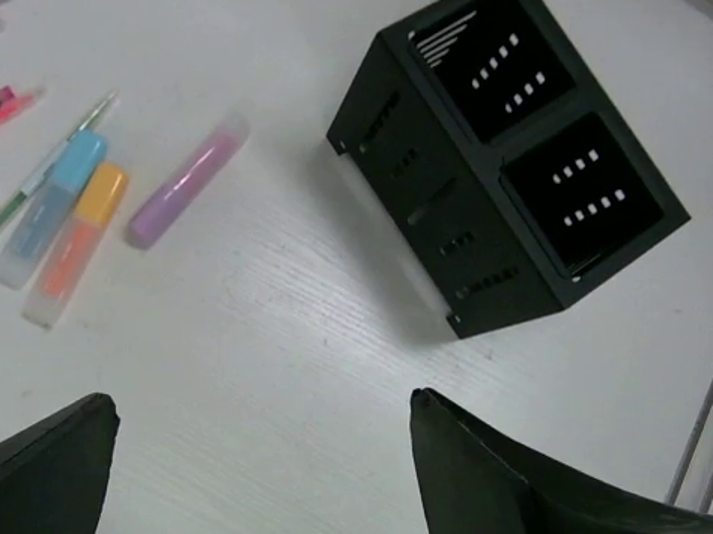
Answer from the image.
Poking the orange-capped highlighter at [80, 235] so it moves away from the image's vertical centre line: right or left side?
right

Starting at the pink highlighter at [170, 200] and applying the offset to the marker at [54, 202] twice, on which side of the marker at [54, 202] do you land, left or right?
left

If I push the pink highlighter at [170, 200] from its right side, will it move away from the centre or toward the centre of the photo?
away from the centre

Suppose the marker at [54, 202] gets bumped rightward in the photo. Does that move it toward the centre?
yes

